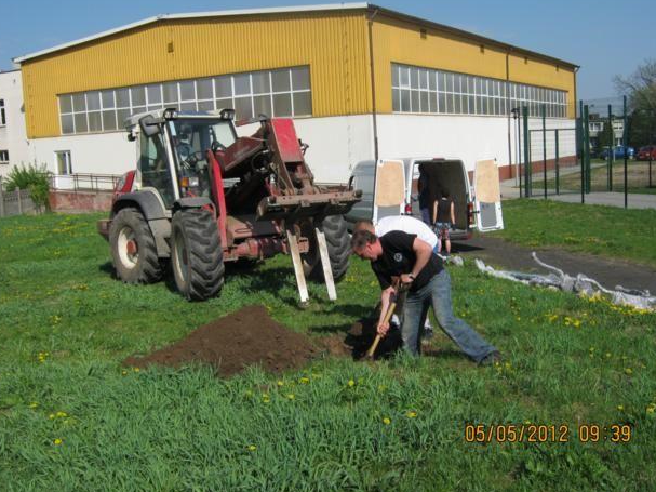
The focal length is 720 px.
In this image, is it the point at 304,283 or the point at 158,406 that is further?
the point at 304,283

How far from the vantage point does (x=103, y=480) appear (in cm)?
427

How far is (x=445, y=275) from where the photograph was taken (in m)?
6.45

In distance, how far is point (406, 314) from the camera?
6.42 metres

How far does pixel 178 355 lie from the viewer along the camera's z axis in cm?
661

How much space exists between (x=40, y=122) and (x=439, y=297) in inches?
1444

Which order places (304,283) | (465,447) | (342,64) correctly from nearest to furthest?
1. (465,447)
2. (304,283)
3. (342,64)

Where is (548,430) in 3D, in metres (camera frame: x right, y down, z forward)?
(1.45, 1.22, 4.73)

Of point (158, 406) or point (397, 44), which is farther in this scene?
point (397, 44)

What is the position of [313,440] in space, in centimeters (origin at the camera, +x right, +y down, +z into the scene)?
(-9, 123, 455)

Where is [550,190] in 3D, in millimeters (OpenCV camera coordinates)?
(8672, -2147, 27967)

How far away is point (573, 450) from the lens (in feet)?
14.6

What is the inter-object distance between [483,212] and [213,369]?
9.61 m

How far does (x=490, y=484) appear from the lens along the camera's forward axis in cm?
418

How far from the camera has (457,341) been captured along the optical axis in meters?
6.26

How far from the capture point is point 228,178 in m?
10.2

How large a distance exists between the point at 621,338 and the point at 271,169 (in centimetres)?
467

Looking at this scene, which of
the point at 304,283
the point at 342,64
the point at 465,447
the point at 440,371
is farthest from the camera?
the point at 342,64

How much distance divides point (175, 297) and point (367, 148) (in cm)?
1892

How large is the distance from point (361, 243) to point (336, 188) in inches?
133

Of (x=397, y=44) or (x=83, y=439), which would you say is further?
(x=397, y=44)

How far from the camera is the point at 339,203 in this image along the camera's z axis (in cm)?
887

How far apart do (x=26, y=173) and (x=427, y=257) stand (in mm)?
33579
